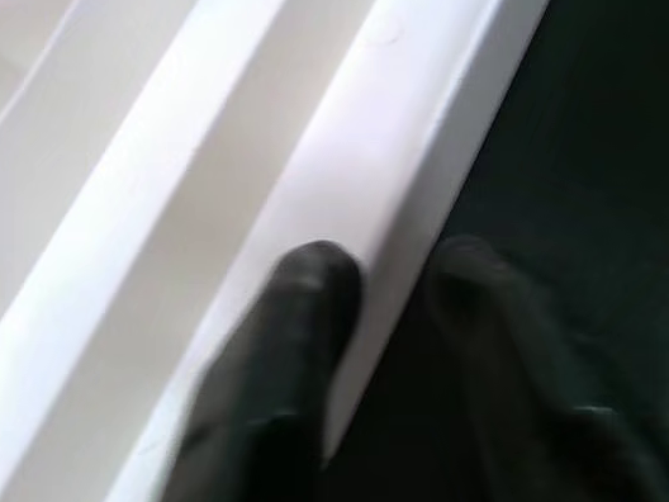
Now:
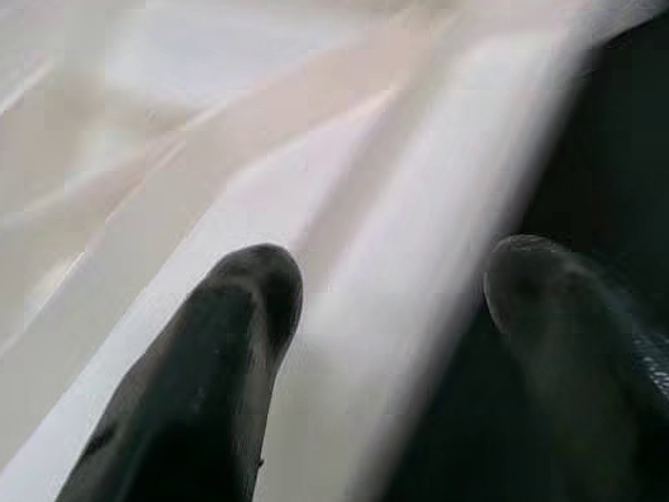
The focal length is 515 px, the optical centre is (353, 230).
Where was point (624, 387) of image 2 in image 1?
on the gripper
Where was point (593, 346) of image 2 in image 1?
on the gripper
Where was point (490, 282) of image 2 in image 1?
on the gripper
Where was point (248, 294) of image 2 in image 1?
on the gripper
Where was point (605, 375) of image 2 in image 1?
on the gripper
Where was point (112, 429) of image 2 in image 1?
on the gripper
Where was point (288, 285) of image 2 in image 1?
on the gripper
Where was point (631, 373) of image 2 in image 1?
on the gripper
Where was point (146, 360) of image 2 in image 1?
on the gripper
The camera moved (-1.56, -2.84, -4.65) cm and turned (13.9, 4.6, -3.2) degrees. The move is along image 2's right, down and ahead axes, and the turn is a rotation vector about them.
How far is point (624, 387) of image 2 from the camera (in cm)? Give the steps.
In image 1: it moves with the camera, so can't triangulate
Depth by eye ≈ 6.2 cm
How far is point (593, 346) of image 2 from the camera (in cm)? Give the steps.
In image 1: it moves with the camera, so can't triangulate
Depth by eye ≈ 6.8 cm
